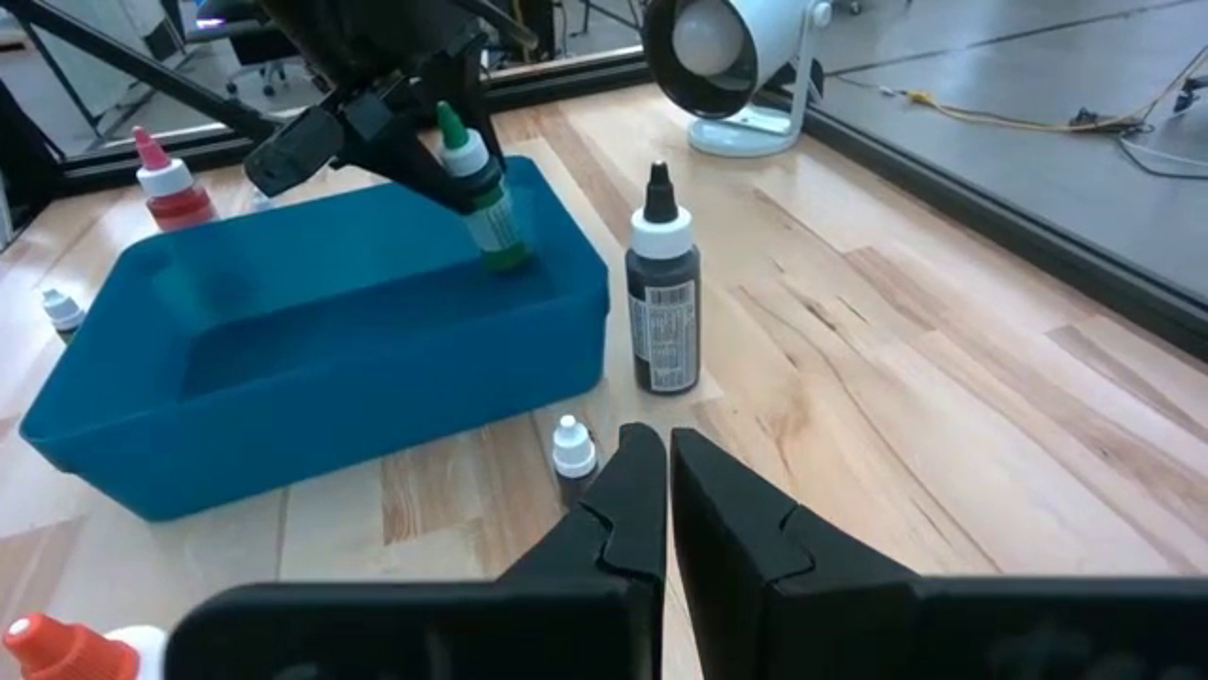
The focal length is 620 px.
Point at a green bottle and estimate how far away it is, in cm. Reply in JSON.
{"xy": [472, 167], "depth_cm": 35.7}
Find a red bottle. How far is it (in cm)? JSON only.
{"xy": [178, 199], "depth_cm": 39.2}
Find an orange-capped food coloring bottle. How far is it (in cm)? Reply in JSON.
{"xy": [61, 650], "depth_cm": 11.7}
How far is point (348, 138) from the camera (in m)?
0.311
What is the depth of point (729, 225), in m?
0.454
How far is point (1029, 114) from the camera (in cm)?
267.9
